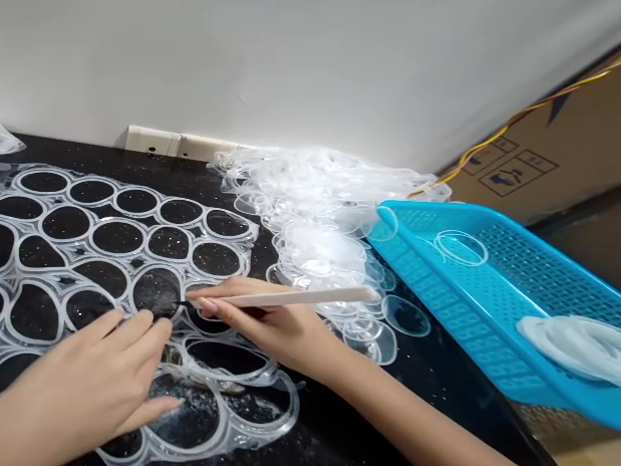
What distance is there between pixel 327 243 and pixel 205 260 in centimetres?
15.3

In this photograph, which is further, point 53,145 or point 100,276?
point 53,145

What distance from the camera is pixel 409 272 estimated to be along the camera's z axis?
1.434ft

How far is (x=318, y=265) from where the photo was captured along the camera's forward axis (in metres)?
0.39

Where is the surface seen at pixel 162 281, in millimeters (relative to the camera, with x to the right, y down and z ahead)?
(-137, 67, 288)

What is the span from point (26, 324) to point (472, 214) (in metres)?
0.57

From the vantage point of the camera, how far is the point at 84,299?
233mm

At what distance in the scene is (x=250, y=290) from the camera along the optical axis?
24.7 cm

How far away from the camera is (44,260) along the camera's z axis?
0.768 feet

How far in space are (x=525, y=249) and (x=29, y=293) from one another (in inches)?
22.74

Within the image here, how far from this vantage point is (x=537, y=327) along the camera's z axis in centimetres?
46.7

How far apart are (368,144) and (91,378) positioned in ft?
1.75

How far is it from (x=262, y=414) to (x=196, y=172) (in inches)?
14.52

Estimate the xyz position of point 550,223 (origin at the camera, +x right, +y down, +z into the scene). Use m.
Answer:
(0.273, -0.023, 0.546)

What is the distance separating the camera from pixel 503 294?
1.691 feet

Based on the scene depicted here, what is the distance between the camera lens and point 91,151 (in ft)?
1.20

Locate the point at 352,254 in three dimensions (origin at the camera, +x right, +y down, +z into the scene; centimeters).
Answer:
(4.2, 3.1, 41.9)

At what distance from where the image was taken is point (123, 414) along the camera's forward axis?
167 millimetres

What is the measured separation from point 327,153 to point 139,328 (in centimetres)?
42.7
